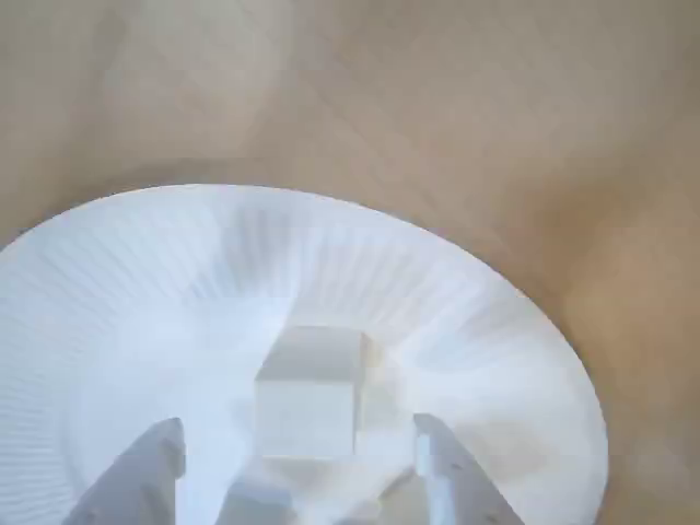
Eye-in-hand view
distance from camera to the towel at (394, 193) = No towel in this image.
